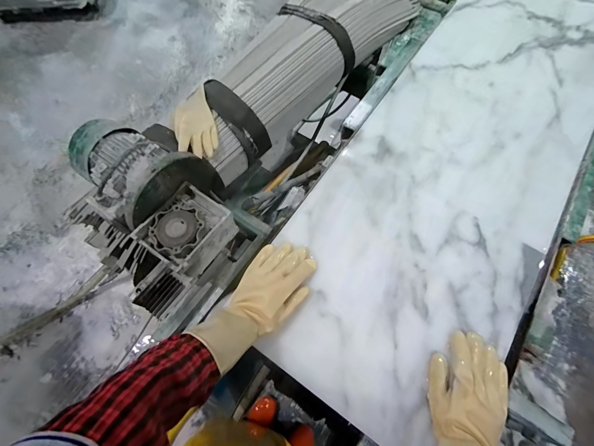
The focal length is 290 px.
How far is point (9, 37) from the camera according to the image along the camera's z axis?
185.4cm

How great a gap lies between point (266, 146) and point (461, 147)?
518mm

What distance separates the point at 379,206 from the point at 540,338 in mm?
735

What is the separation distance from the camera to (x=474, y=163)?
0.646m

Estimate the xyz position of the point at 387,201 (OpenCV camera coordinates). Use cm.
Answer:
(19.2, -4.4, 61.9)

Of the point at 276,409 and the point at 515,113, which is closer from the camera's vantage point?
the point at 515,113

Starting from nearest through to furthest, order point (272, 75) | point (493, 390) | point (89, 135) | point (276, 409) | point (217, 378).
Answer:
1. point (217, 378)
2. point (493, 390)
3. point (89, 135)
4. point (272, 75)
5. point (276, 409)

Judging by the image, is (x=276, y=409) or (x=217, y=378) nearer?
(x=217, y=378)

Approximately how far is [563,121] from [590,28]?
381 mm

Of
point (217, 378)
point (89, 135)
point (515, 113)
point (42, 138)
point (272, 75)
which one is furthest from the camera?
point (42, 138)

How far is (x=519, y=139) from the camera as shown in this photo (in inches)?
26.25

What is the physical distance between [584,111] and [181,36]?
207.3 cm

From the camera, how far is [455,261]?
564 mm

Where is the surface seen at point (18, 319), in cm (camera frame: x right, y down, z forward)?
(-115.0, 39.6, 120.7)

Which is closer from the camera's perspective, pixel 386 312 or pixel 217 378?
pixel 217 378

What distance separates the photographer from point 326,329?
522 millimetres

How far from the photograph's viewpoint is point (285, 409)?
1.118 meters

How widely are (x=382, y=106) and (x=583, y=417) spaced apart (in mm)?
1389

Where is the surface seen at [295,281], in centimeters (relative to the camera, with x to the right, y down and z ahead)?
(-0.2, 10.5, 52.4)

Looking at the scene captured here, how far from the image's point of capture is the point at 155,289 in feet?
2.049

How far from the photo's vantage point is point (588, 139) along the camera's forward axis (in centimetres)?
66.3

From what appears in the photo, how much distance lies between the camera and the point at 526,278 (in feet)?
1.785

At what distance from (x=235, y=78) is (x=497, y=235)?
2.514 ft
